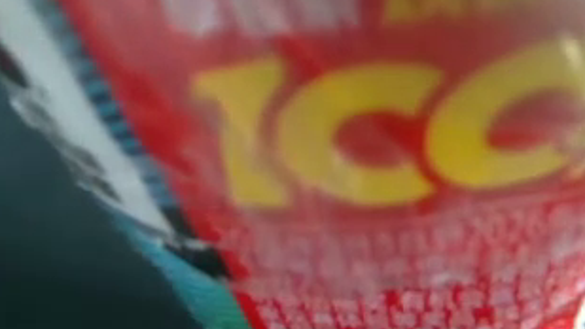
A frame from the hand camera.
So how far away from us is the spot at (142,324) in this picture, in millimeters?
240mm.
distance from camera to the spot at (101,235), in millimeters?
260mm.
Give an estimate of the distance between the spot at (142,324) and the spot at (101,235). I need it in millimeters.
43mm.
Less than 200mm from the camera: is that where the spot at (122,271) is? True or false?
False.
